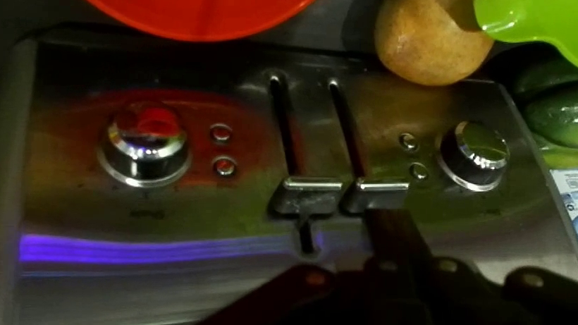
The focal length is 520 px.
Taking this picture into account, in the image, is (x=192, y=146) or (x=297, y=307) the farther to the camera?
(x=192, y=146)

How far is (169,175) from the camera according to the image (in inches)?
8.52

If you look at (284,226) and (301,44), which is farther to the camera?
(301,44)

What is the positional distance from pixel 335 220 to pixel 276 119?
0.196 feet

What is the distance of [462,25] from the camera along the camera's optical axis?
25.4 centimetres

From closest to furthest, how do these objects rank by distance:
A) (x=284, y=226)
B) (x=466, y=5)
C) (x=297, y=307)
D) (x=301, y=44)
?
(x=297, y=307)
(x=284, y=226)
(x=466, y=5)
(x=301, y=44)

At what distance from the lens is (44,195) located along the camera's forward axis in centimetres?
20.2

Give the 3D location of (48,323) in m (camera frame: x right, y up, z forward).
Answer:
(-0.084, -0.057, 0.180)

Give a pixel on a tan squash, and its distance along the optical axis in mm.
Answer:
(434,29), 256 mm

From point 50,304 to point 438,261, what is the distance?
13.6cm

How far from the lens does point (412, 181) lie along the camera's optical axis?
0.826ft

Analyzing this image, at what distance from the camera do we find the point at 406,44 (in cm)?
26.5

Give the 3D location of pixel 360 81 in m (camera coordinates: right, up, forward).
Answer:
(0.039, 0.044, 0.286)

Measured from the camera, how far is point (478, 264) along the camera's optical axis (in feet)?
0.773

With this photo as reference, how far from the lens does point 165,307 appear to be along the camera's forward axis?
0.191 metres

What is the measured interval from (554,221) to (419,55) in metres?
0.110

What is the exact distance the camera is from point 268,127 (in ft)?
0.817

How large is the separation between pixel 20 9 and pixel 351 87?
17.6 centimetres
